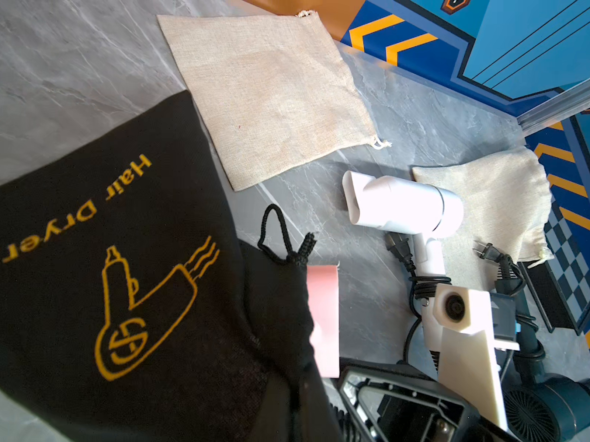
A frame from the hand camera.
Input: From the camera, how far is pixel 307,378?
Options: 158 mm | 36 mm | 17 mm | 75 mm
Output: 75 mm
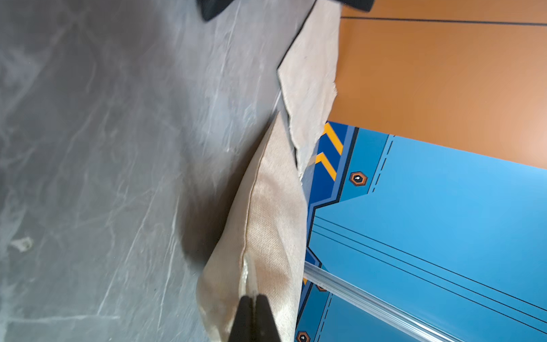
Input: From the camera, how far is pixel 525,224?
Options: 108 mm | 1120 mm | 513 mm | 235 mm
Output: 513 mm
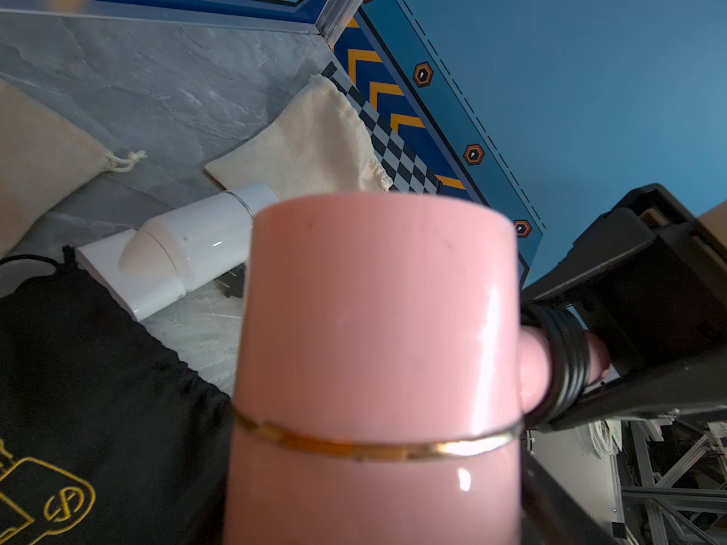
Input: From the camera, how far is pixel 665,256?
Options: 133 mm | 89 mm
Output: 133 mm
